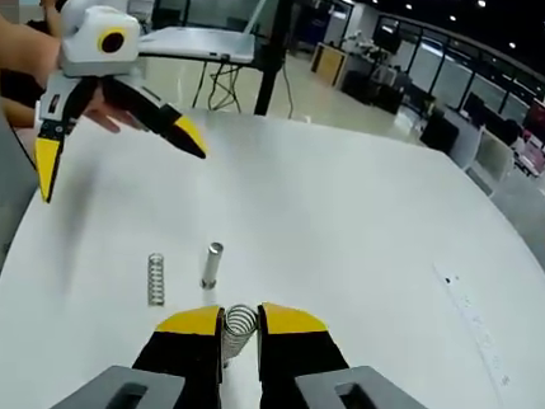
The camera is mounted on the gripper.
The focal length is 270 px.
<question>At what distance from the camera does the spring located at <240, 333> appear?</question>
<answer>Estimated at 0.117 meters.</answer>
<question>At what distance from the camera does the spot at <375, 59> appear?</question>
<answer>Estimated at 4.518 meters.</answer>
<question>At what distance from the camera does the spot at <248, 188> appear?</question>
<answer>Estimated at 0.389 meters.</answer>
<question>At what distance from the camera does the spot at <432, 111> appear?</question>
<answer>Estimated at 4.376 meters.</answer>
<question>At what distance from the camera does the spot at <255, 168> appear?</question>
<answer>Estimated at 0.437 meters.</answer>
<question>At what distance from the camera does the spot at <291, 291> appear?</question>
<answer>Estimated at 0.275 meters.</answer>
